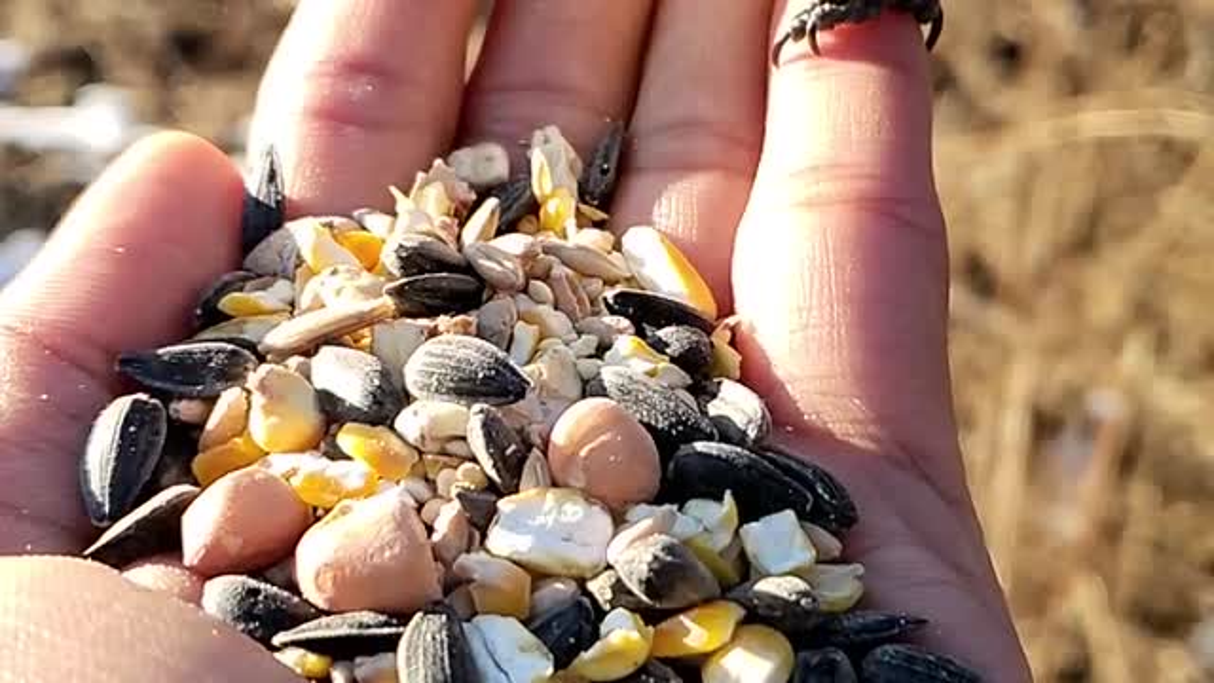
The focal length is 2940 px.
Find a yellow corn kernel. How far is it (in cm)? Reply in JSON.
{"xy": [666, 270], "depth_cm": 23.9}
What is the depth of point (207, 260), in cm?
24.2
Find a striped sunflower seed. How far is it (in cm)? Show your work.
Position in the image: (122, 456)
Endpoints: (93, 522), (147, 395)
Size in pixels = √((147 − 93)² + (522 − 395)²) = 138 px
Actual size ≈ 1.0 cm
Distance from the camera = focal length × actual size / size in pixels = 2940 × 1.0 / 138 = 21.3 cm
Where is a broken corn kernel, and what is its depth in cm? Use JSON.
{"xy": [697, 630], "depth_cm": 20.9}
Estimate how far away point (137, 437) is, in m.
0.220
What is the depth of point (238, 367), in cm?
22.6
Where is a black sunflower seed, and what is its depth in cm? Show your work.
Position in the image: (735, 479)
Endpoints: (668, 465), (814, 503)
Size in pixels = √((814 − 668)² + (503 − 465)²) = 151 px
Actual size ≈ 1.1 cm
Distance from the camera = focal length × actual size / size in pixels = 2940 × 1.1 / 151 = 21.4 cm
